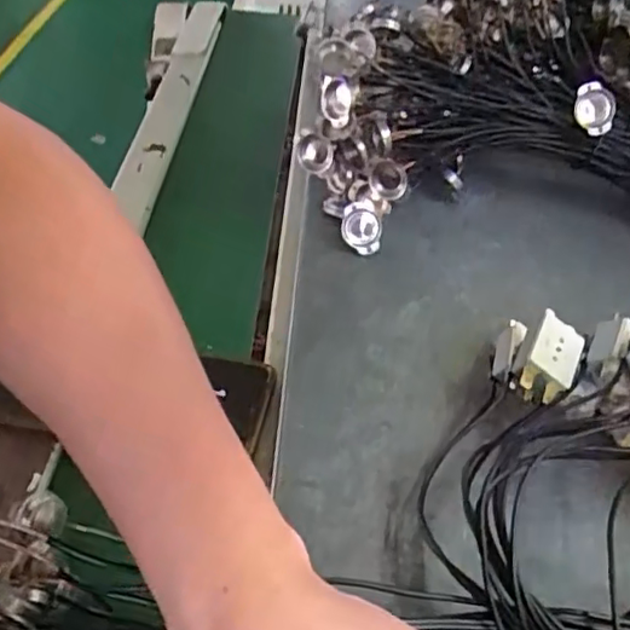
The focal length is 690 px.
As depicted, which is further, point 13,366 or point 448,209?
point 448,209

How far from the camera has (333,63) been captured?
466mm

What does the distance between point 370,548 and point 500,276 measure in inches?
9.76

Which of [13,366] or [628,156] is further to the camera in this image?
[628,156]

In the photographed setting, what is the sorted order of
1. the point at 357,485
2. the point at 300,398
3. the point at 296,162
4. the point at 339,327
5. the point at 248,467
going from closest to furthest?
1. the point at 248,467
2. the point at 357,485
3. the point at 300,398
4. the point at 339,327
5. the point at 296,162

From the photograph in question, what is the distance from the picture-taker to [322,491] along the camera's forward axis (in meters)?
0.354

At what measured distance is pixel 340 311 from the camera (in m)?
0.454

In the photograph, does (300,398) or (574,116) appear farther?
(574,116)

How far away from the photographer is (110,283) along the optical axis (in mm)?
281

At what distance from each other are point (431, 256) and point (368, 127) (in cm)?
10.2

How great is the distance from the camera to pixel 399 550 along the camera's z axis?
0.333 metres

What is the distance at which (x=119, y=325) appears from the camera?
0.912ft

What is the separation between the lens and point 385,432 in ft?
1.264

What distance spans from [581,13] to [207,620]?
0.730m

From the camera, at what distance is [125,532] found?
245 millimetres

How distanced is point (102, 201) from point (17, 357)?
0.071m

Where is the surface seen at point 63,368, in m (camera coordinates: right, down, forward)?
(-0.097, 0.021, 0.274)

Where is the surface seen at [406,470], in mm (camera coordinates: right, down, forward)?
(49, 83, 367)

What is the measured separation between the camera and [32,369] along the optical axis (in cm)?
27.6

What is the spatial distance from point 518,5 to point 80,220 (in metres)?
0.487

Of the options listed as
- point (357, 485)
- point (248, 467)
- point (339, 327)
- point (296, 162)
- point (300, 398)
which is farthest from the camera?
point (296, 162)

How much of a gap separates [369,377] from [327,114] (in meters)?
0.193

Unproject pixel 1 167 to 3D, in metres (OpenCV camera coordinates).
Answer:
(-0.123, -0.058, 0.280)
